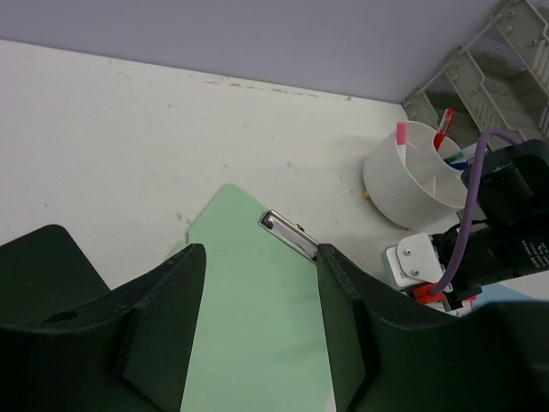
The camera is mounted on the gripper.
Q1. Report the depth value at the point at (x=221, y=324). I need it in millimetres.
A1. Around 351 mm.

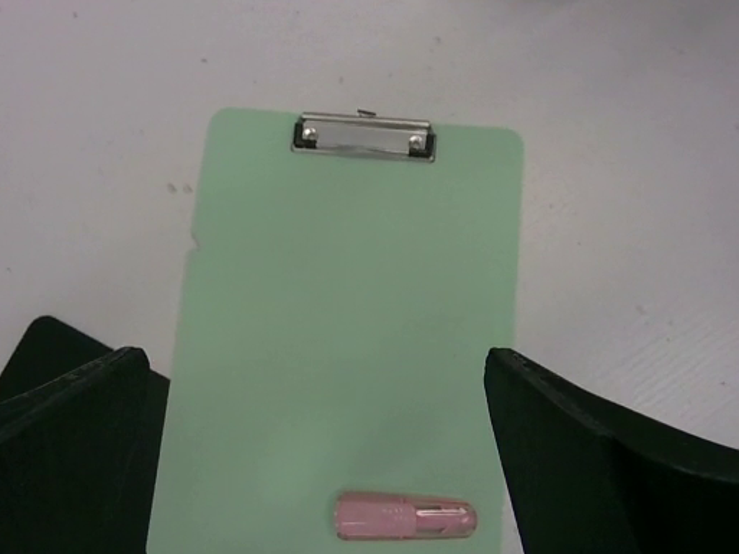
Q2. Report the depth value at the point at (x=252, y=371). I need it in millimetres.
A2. Around 365 mm.

